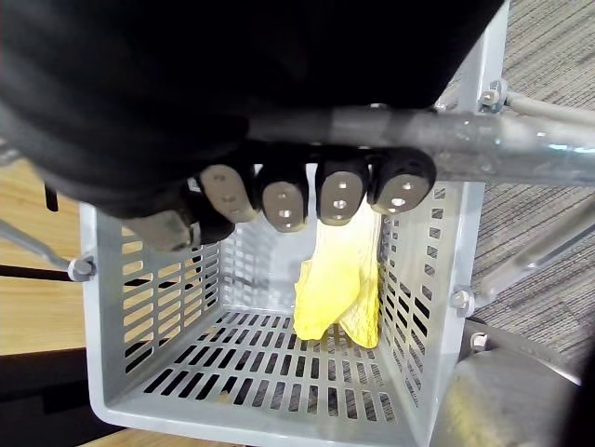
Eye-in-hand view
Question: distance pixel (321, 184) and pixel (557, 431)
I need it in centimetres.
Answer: ~12.6 cm

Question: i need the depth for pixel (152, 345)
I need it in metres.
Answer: ~0.254 m

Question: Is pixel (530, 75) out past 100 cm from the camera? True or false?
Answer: False

